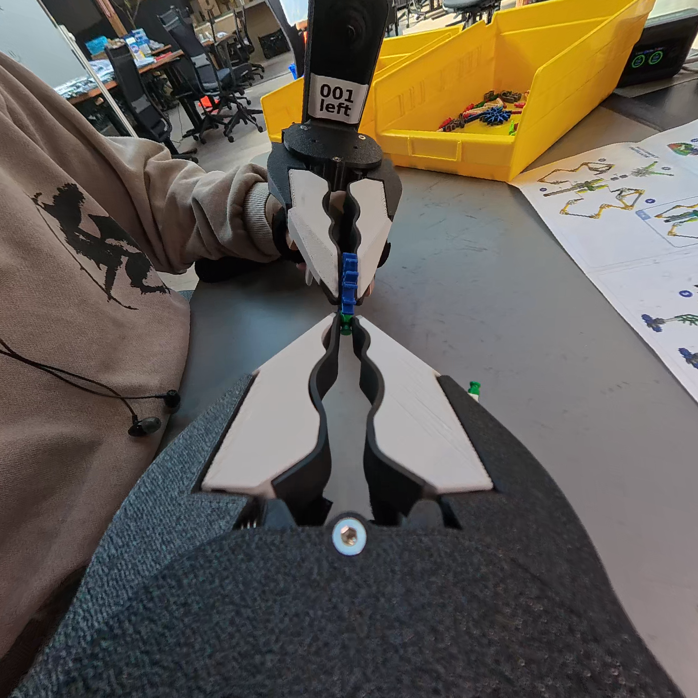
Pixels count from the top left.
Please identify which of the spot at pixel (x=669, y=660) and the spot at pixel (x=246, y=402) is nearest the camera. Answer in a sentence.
The spot at pixel (x=246, y=402) is nearer the lens.
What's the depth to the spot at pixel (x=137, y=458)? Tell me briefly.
226mm or so.
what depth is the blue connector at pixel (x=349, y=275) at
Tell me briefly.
Roughly 145mm.
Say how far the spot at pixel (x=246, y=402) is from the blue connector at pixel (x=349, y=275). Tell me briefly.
Close to 85mm.
